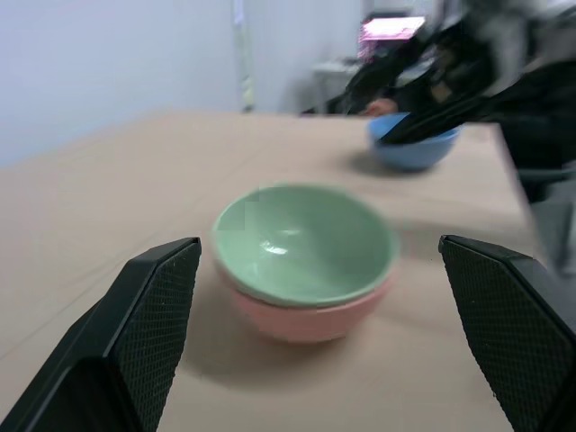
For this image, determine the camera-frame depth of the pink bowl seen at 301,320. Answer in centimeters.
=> 21.6
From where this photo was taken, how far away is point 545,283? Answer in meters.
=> 0.068
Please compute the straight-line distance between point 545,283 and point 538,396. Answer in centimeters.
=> 2.1
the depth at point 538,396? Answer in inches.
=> 2.5
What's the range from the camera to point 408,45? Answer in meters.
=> 0.273
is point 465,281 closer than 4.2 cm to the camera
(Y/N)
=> N.
